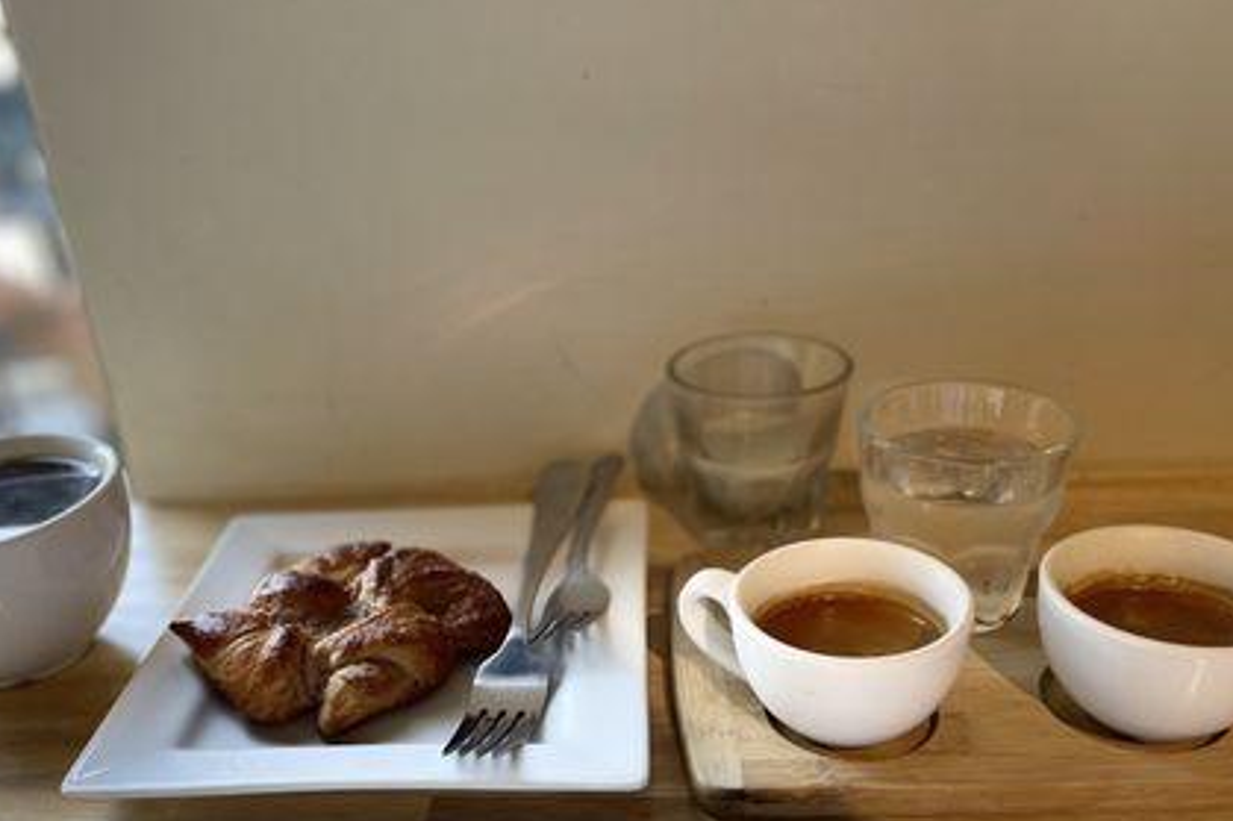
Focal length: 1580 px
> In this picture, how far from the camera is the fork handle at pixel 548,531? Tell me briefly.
It's about 614 millimeters away.
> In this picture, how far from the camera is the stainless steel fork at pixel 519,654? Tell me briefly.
It's about 535 millimeters away.
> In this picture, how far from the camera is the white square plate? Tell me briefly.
It's about 524 millimeters away.
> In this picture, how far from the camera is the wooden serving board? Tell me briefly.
It's about 503 millimeters away.
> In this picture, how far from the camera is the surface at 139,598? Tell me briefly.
It's about 634 millimeters away.
